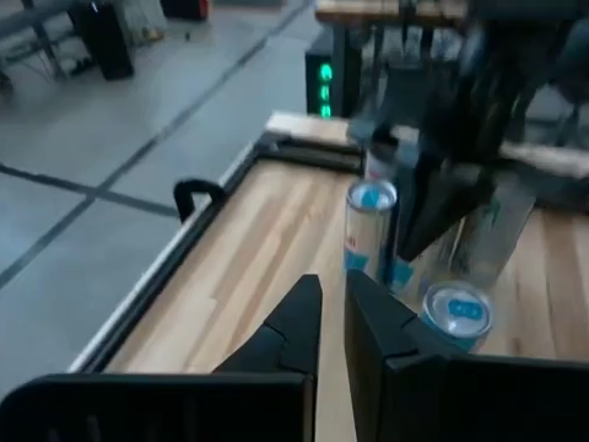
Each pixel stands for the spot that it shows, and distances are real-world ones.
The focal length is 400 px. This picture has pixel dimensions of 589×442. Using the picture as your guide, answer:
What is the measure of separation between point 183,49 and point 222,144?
6.002ft

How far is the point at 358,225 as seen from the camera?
42.0 centimetres

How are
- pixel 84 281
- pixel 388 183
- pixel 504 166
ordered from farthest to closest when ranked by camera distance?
pixel 84 281
pixel 388 183
pixel 504 166

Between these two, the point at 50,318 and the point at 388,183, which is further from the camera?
the point at 50,318

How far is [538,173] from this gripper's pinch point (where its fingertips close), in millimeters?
199

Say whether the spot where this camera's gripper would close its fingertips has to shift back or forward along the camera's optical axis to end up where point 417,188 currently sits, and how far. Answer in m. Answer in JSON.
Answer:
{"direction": "forward", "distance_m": 0.195}

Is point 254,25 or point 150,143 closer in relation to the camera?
point 150,143

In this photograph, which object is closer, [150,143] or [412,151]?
[412,151]

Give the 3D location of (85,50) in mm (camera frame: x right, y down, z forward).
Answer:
(-1988, -1615, 3704)

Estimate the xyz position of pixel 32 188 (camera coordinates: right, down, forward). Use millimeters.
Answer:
(-1524, -189, 2254)

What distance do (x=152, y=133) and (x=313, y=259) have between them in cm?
237.0

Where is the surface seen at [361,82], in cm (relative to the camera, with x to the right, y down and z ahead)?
(39.8, -82.3, 238.4)

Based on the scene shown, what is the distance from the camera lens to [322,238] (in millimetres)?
623

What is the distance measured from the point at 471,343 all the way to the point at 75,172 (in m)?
2.542

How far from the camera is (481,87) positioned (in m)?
0.255

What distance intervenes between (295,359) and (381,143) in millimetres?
307

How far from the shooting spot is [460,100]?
0.250m

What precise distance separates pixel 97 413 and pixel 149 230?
2017 mm

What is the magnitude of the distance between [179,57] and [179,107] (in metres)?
1.003

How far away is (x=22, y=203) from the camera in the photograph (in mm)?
2159

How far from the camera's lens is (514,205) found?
393 mm

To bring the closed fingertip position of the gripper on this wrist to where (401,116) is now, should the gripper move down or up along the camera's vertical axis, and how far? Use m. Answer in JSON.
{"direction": "up", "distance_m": 0.089}

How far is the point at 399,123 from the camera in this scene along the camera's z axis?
0.884 ft

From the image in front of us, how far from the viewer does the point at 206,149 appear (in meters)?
2.452

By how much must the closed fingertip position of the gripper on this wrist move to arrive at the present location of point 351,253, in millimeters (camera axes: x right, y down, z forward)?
(58, 17, 347)

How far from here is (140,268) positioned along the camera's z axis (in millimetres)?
1748

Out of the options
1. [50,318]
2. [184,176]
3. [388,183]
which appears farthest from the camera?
[184,176]
